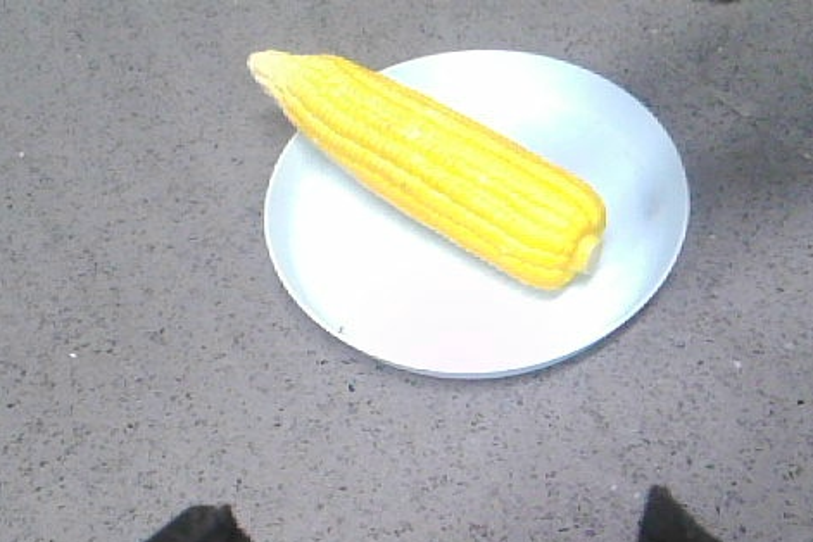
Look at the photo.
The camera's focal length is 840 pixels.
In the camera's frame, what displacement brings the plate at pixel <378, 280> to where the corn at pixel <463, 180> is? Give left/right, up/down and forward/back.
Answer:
right by 0.036 m, up by 0.036 m, back by 0.033 m
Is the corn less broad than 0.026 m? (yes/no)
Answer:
no
